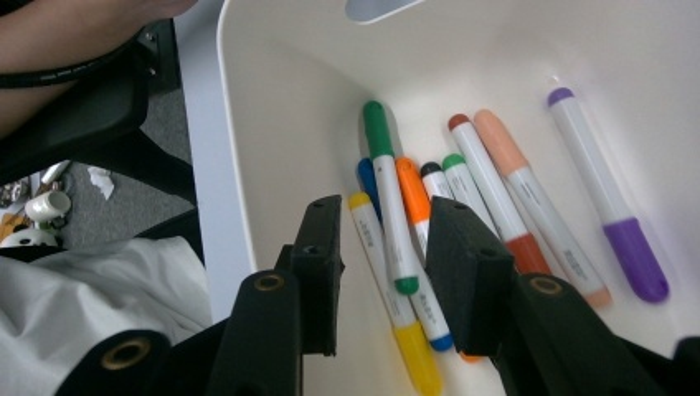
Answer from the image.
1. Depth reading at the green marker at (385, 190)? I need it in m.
The distance from the camera to the green marker at (385, 190) comes out to 0.237 meters.
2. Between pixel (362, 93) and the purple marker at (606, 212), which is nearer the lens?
Between the purple marker at (606, 212) and pixel (362, 93), the lens is nearest to the purple marker at (606, 212).
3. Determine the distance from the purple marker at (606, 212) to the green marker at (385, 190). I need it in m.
The direct distance between the purple marker at (606, 212) and the green marker at (385, 190) works out to 0.129 meters.
